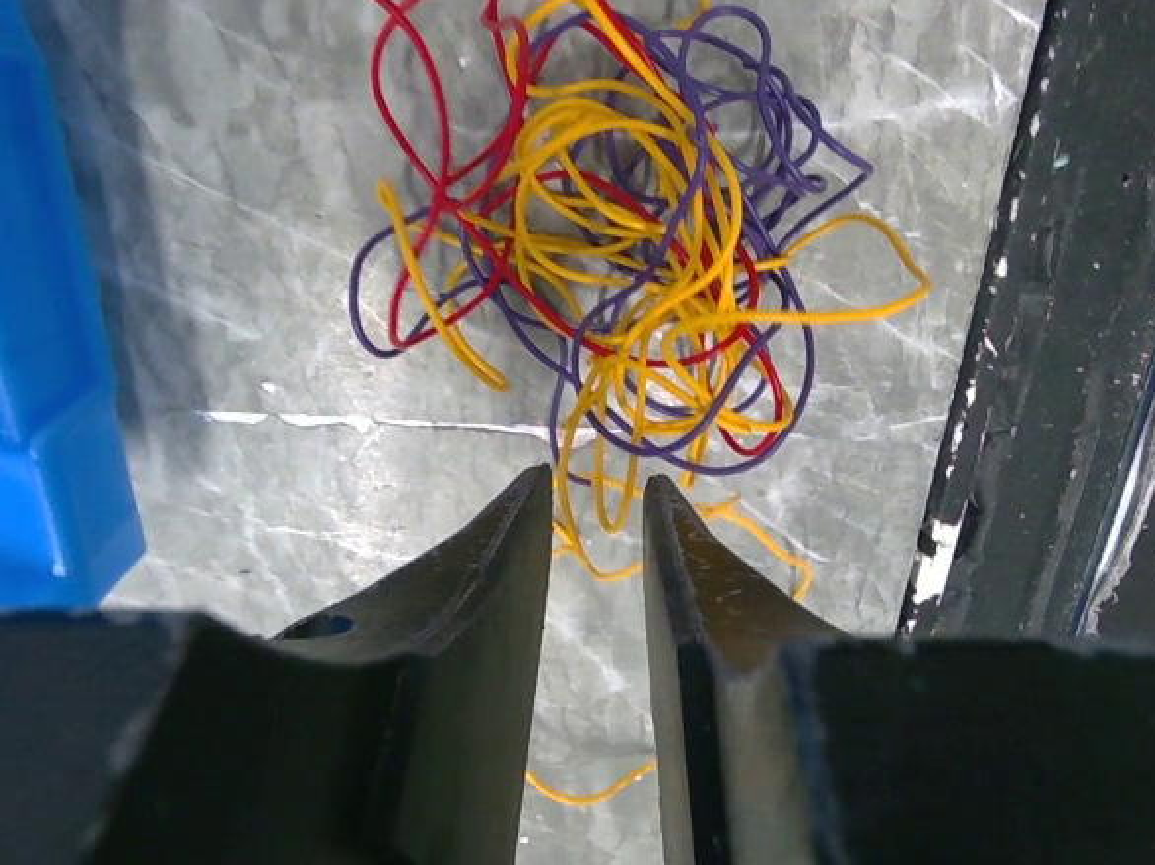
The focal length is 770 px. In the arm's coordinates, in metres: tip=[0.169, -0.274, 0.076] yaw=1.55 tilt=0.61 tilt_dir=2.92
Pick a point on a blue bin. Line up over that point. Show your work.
Blue bin: pixel (71, 538)
Spot straight below the gripper: (578, 407)
Error right in the image ≈ -0.104 m
Error up in the image ≈ -0.012 m
Image right, in the arm's axes = (cos(yaw), sin(yaw)) = (cos(1.55), sin(1.55)) = (0.021, 1.000)
Image up, in the arm's axes = (-sin(yaw), cos(yaw)) = (-1.000, 0.021)
Move = error right × image right + error up × image up = -0.104 × (0.021, 1.000) + (-0.012) × (-1.000, 0.021) = (0.010, -0.104) m
Target = tip + move = (0.169, -0.274) + (0.010, -0.104) = (0.179, -0.378) m
Length of the move = √(0.010² + (-0.104)²) = 0.104 m
Lined up to begin with (within 0.02 m)? 0.104 ≥ 0.02, so no
